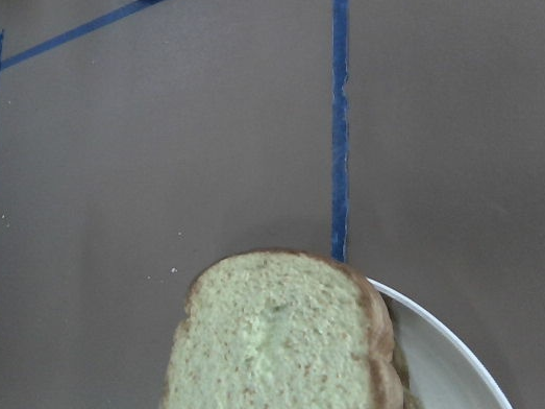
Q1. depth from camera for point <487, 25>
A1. 22 centimeters

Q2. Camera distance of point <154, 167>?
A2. 35 centimeters

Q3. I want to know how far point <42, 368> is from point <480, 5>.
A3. 41 centimeters

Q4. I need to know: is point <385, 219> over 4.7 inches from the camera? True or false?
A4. true

